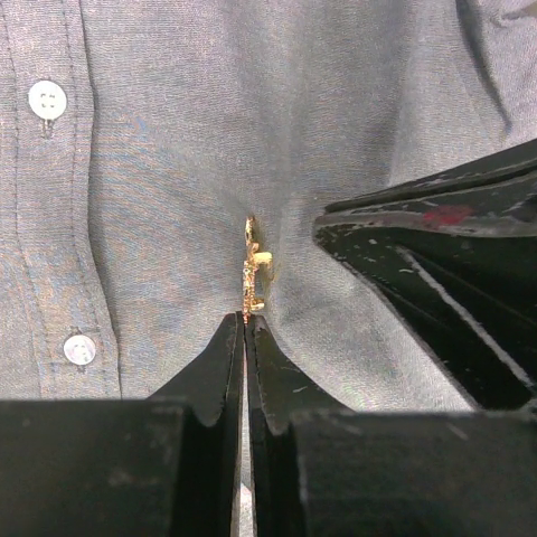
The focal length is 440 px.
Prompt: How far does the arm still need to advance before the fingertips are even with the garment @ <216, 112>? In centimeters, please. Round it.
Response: 6 centimeters

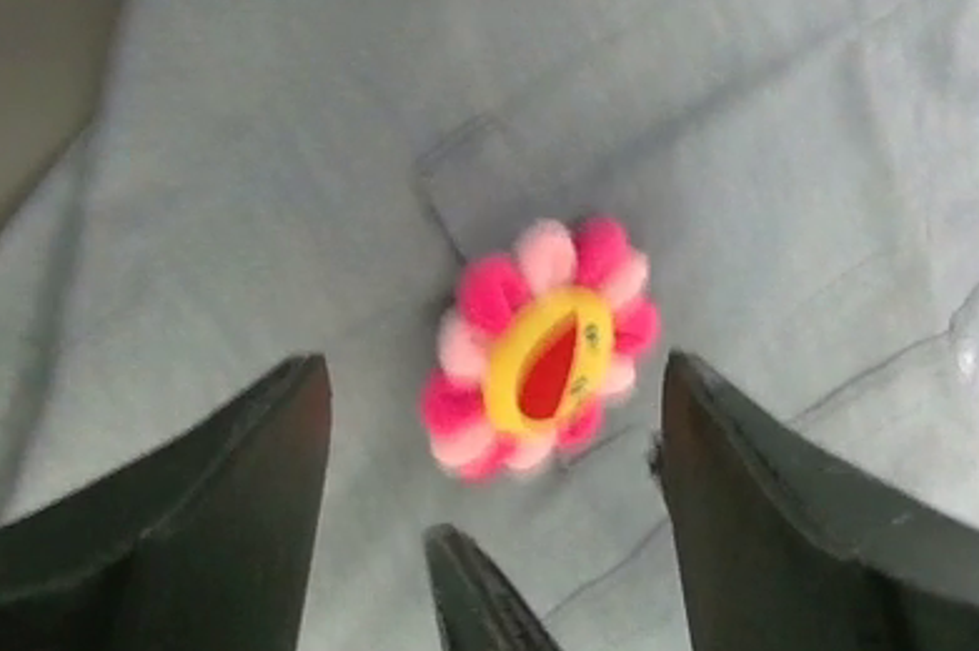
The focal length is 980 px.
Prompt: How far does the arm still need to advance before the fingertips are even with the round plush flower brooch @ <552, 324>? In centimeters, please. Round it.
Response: 5 centimeters

